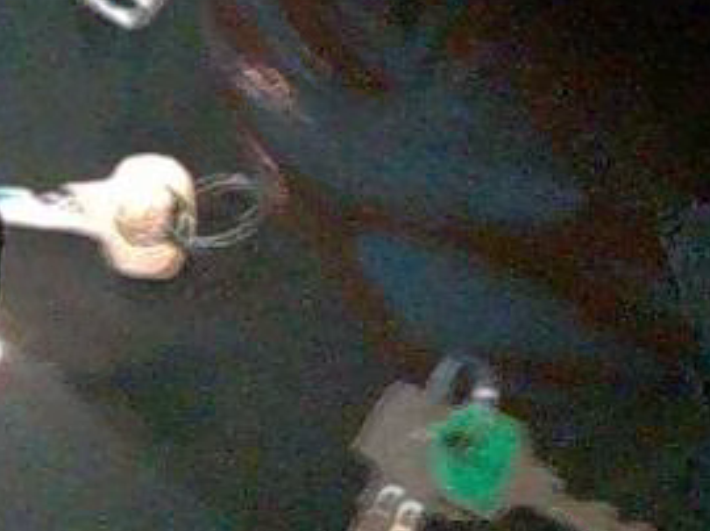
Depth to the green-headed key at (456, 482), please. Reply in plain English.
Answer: The camera sees the green-headed key at (456, 482) at a depth of 8.5 inches.
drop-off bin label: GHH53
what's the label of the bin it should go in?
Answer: GHH53
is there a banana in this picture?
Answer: no, there isn't
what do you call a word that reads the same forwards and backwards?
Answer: it's called a palindrome.
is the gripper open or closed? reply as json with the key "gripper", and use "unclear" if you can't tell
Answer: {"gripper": "unclear"}
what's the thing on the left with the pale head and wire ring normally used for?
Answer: it looks like a key, which is normally used to open or close a lock.
